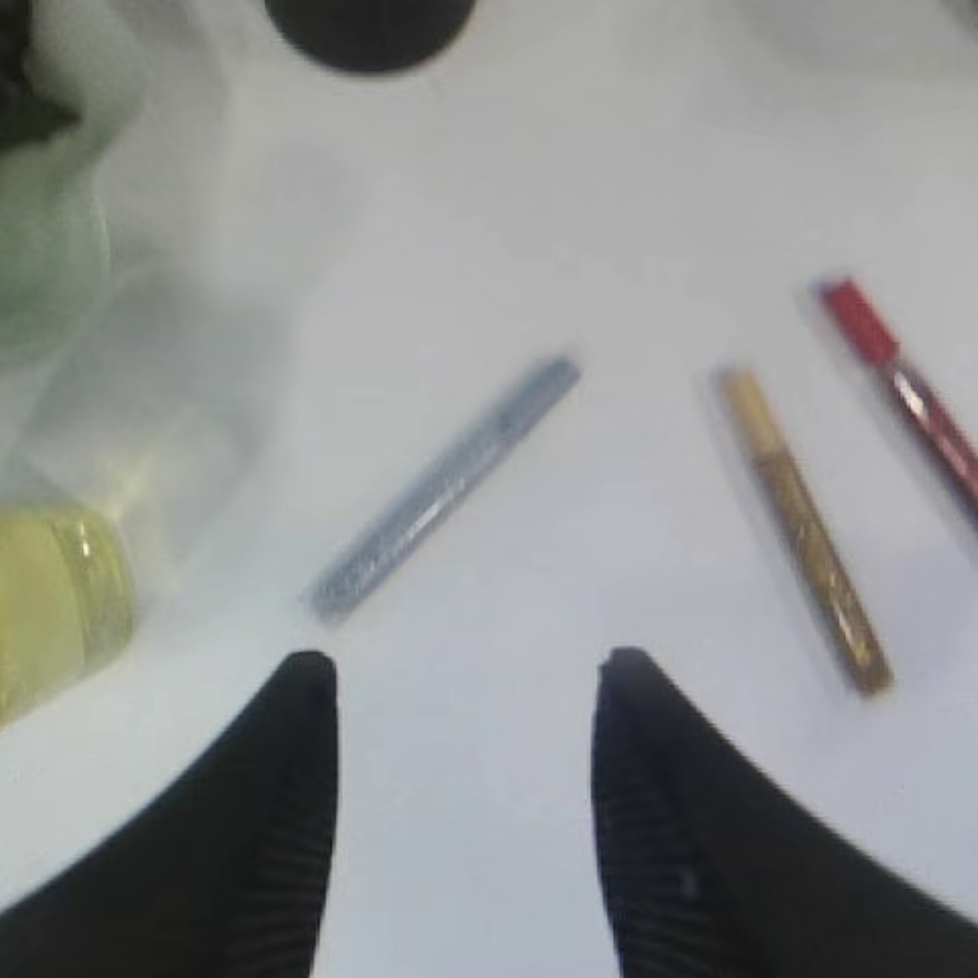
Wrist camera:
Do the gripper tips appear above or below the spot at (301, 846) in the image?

Above.

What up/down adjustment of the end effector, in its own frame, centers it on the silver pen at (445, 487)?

Down: 6.6 centimetres.

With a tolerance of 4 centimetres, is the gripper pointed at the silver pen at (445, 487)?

Nope.

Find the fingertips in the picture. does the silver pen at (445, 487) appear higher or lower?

Higher.

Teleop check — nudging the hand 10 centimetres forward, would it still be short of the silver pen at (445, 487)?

Yep.

